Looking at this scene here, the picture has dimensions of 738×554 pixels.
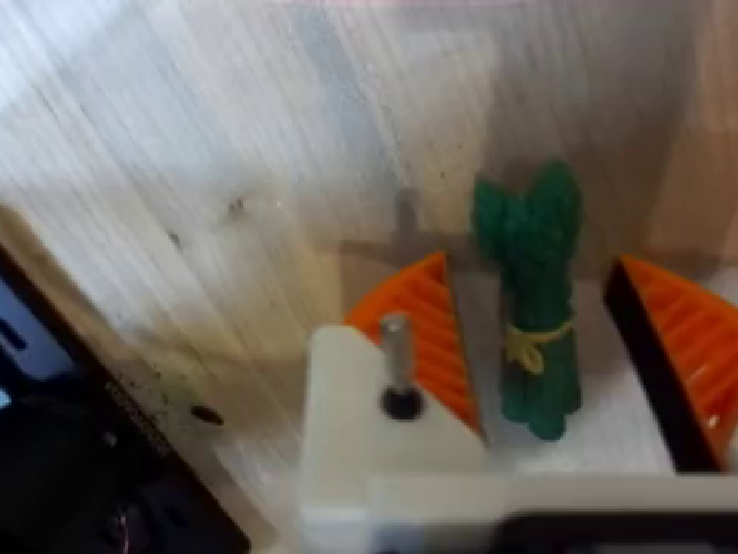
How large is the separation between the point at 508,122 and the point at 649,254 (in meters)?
0.068

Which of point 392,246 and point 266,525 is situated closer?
point 392,246

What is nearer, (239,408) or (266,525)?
(239,408)

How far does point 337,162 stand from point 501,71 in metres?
0.061

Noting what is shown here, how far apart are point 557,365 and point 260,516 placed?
0.151 m

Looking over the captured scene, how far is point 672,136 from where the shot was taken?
17.8cm

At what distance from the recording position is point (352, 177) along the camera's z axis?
19.4cm

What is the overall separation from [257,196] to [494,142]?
84 millimetres

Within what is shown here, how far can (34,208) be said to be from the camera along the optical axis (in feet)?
0.689

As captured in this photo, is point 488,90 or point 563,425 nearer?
point 488,90

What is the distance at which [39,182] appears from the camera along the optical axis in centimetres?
20.6

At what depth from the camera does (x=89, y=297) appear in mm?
221

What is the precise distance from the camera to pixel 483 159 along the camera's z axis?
0.187 meters

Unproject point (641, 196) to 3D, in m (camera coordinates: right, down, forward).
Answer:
(0.092, -0.027, 0.185)

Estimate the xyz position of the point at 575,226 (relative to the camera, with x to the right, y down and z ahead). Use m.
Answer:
(0.067, -0.016, 0.179)

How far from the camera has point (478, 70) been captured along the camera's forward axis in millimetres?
177

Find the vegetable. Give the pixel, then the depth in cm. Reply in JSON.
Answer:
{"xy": [531, 300], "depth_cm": 18.4}

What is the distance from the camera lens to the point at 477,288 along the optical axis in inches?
8.00
